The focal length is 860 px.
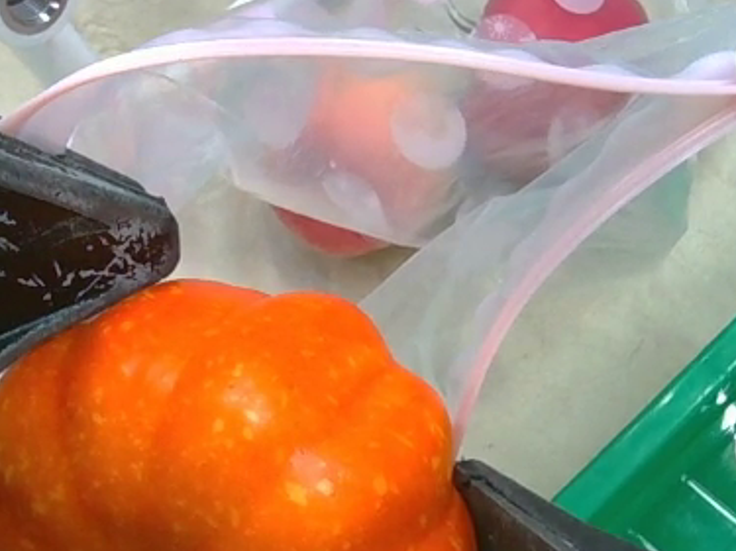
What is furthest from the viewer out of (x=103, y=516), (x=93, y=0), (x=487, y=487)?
(x=93, y=0)

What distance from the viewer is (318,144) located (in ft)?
0.91

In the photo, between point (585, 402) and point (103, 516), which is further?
point (585, 402)

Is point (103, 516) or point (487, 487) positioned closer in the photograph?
point (103, 516)

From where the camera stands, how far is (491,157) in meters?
0.29

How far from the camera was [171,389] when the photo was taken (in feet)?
0.36

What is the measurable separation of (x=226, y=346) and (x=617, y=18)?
249mm

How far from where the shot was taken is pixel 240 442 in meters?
0.10

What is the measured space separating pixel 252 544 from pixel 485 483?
0.148ft

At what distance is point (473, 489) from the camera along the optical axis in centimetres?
13.8

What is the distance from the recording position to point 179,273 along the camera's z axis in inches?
15.32

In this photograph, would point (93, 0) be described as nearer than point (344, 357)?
No

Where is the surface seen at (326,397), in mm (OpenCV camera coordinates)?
(-6, 16, 113)

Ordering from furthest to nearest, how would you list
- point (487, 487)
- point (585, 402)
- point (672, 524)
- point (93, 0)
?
1. point (93, 0)
2. point (585, 402)
3. point (672, 524)
4. point (487, 487)

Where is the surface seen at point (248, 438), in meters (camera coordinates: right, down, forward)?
(-0.015, 0.021, 0.105)

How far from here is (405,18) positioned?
0.972ft

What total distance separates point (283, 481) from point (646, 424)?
0.624ft

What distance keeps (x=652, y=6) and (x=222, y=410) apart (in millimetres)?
360

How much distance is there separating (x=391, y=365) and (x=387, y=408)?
0.036ft

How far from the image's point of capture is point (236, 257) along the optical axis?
0.39 meters

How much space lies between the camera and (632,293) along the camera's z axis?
0.35 m

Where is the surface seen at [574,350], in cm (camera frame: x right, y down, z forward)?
(7.8, 3.0, 34.8)

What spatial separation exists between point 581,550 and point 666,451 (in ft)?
0.62
